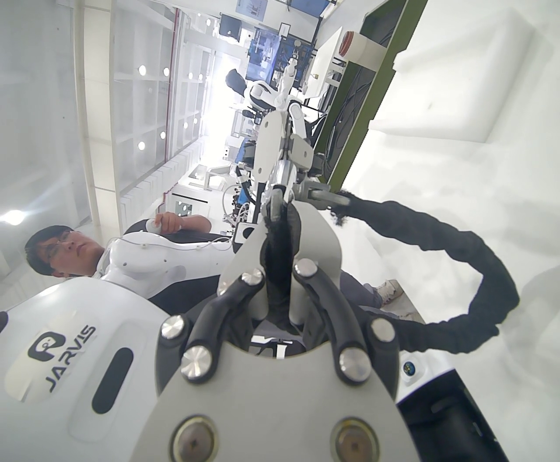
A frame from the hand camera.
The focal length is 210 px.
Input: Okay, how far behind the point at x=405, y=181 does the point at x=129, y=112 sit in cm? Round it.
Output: 427
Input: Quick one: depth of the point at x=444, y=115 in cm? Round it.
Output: 29
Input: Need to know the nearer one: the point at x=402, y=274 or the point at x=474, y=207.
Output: point at x=474, y=207
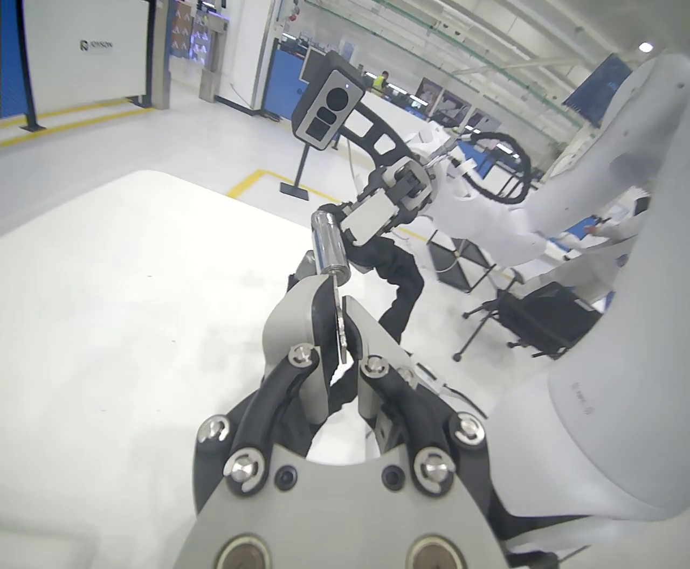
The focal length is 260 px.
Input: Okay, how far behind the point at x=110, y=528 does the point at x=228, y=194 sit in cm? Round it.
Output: 192
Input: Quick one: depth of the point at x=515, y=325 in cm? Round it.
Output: 162
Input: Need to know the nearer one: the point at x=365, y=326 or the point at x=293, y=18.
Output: point at x=365, y=326
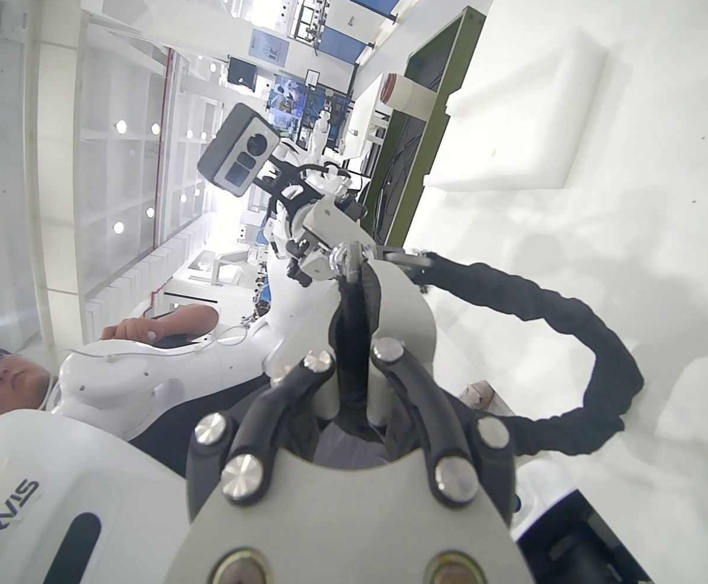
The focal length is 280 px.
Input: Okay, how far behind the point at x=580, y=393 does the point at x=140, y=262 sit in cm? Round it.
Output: 537
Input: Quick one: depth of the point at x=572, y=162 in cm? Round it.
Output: 30
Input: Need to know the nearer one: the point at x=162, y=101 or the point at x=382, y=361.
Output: point at x=382, y=361
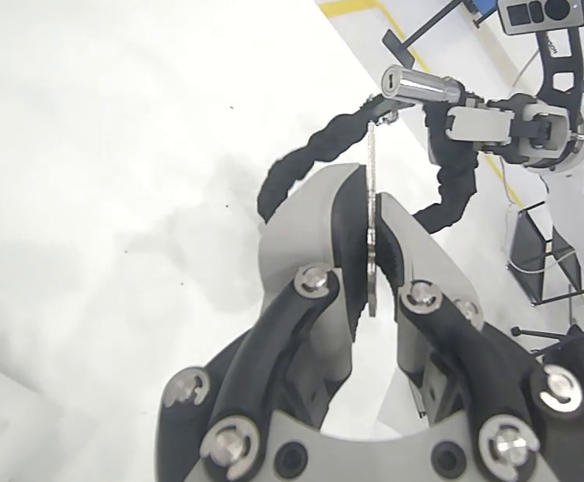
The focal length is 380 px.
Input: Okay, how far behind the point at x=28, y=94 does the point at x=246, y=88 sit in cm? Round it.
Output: 15
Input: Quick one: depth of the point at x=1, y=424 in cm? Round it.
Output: 23
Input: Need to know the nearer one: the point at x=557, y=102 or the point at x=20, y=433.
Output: point at x=20, y=433
